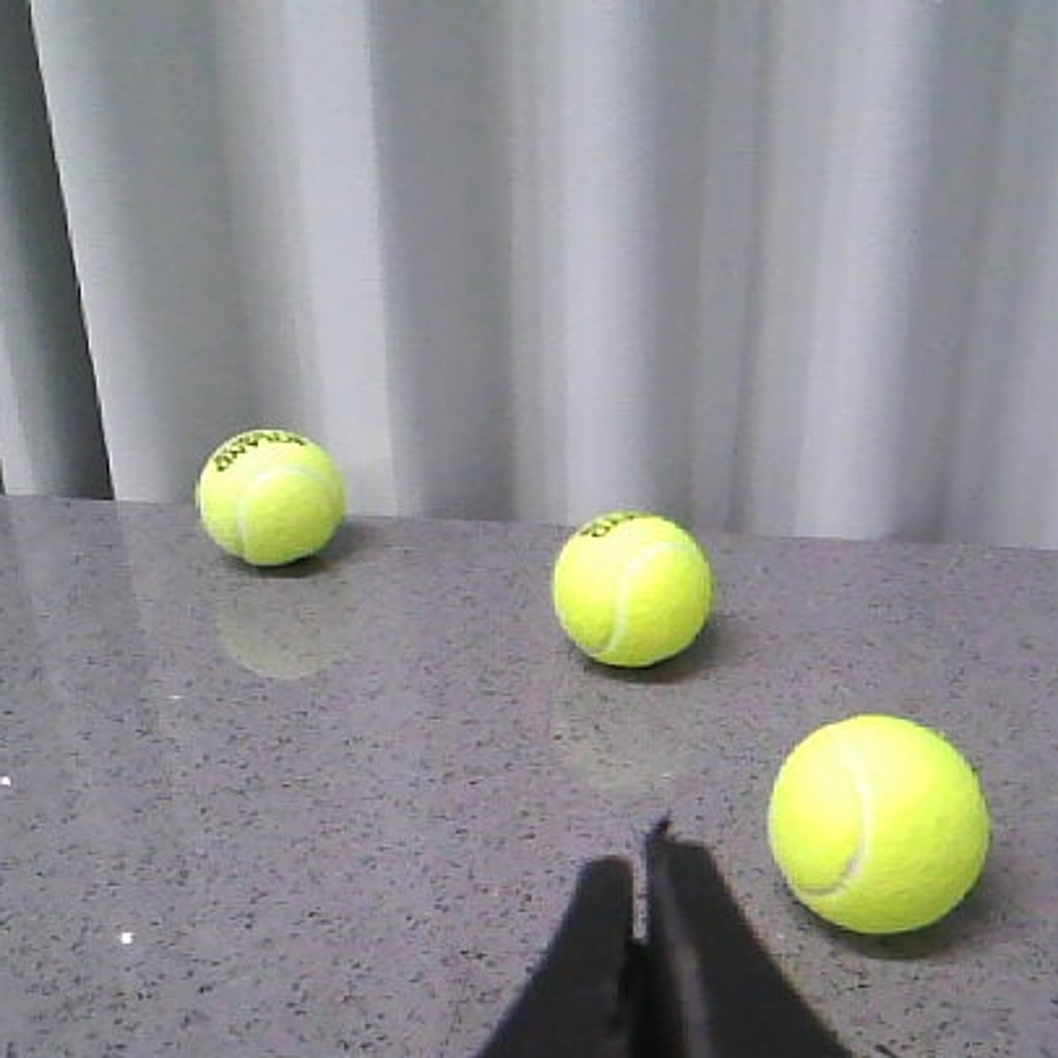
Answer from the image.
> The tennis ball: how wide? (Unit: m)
Roughly 0.07 metres
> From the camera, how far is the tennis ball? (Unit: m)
Roughly 0.37 metres
